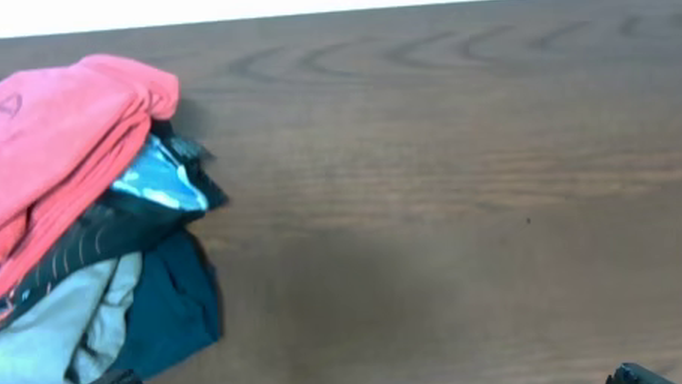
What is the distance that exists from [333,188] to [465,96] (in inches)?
8.10

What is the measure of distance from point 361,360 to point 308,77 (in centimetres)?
35.2

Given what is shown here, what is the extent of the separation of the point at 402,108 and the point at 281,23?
220 millimetres

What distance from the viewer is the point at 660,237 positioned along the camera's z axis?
46.7 centimetres

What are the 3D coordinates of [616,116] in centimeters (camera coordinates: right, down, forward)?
(33.0, -9.1, 56.2)

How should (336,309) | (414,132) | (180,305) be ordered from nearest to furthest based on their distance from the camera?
1. (180,305)
2. (336,309)
3. (414,132)

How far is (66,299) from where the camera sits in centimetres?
37.0

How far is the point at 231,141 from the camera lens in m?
0.551

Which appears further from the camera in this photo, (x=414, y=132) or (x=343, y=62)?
(x=343, y=62)

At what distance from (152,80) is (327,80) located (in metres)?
0.226

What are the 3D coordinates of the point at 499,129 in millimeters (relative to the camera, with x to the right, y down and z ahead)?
(183, -71, 553)

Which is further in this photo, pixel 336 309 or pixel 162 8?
pixel 162 8

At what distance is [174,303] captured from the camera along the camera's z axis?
0.402 metres

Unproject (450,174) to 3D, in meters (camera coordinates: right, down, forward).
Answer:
(0.118, -0.018, 0.518)

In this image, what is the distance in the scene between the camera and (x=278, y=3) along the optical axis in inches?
26.35

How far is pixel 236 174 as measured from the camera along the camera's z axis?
52.5 cm

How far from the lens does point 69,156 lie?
1.270ft

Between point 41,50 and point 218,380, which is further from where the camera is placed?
point 41,50

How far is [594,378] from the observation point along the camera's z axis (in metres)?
0.391

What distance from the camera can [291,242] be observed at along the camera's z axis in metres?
0.477

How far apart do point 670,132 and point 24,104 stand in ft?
2.158

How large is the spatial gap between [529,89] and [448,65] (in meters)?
0.105

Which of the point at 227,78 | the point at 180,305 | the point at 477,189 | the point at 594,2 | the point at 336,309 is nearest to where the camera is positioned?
the point at 180,305
